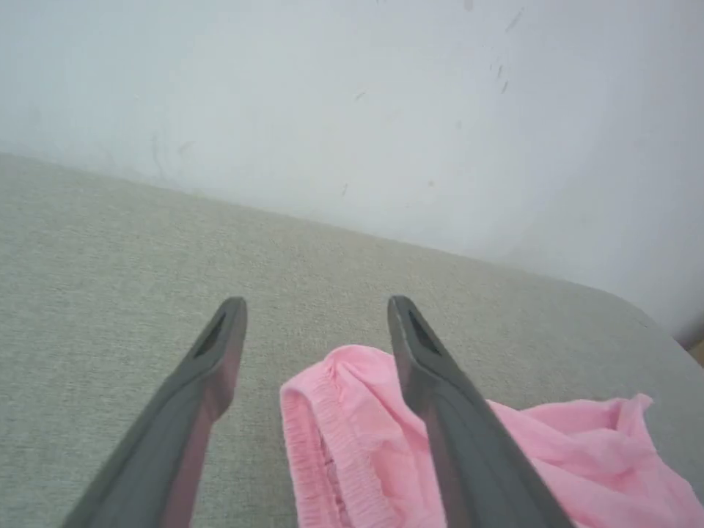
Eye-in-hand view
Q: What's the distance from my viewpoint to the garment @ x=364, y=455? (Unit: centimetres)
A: 17 centimetres.
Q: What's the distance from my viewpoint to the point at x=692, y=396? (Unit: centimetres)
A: 43 centimetres.
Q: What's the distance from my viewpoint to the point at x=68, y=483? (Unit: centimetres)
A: 15 centimetres.
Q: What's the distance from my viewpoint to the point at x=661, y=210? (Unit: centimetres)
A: 67 centimetres.
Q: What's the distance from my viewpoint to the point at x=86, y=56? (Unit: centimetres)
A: 38 centimetres.
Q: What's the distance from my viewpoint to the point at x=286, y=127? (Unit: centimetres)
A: 47 centimetres.
